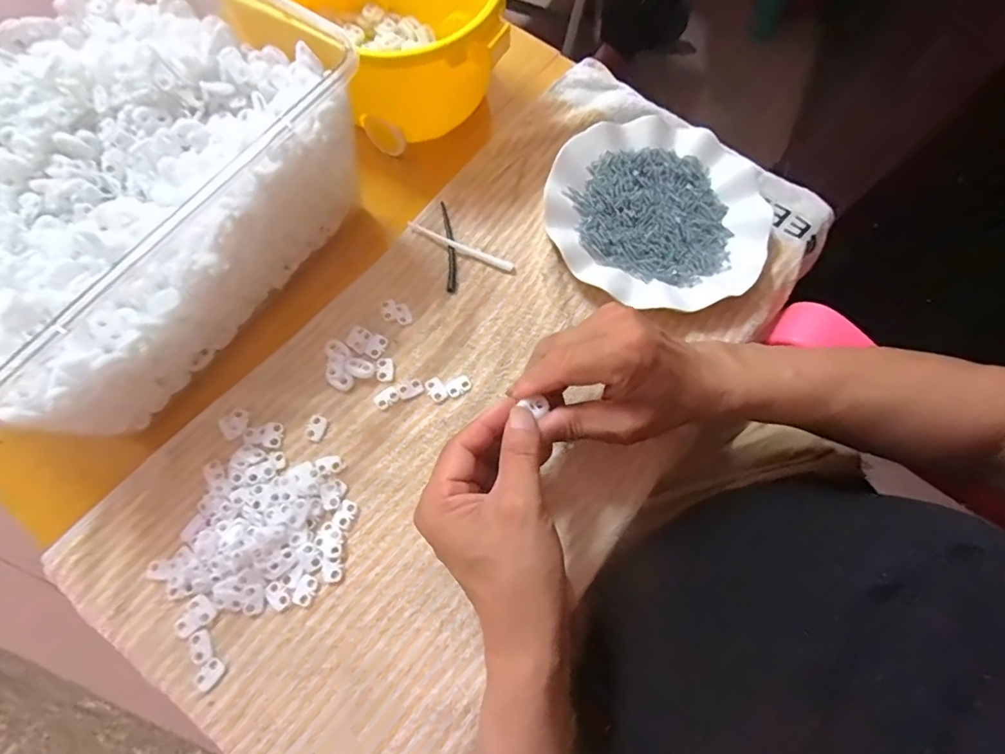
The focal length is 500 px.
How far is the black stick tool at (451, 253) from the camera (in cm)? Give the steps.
Edges: (445, 203), (451, 294)
Actual size across the line of sight ≈ 7.6 cm
Apparent size = √((451 − 445)² + (294 − 203)²) = 91 px
Distance from the camera = focal length × actual size / apparent size = 500 × 7.6 / 91 = 41.8 cm
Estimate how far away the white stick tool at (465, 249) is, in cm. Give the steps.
Edges: (407, 226), (515, 271)
Actual size across the line of sight ≈ 9.7 cm
Apparent size = √((515 − 407)² + (271 − 226)²) = 117 px
Distance from the camera = focal length × actual size / apparent size = 500 × 9.7 / 117 = 41.5 cm
